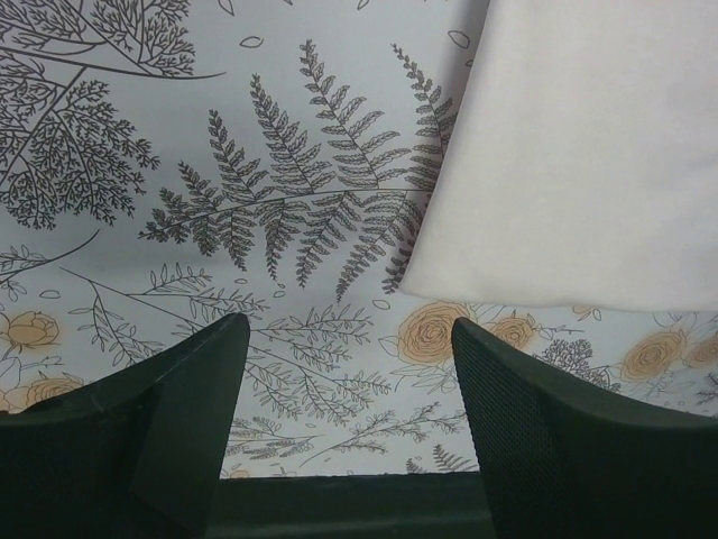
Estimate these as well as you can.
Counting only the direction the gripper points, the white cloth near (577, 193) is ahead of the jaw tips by 5 centimetres.
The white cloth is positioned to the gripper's right.
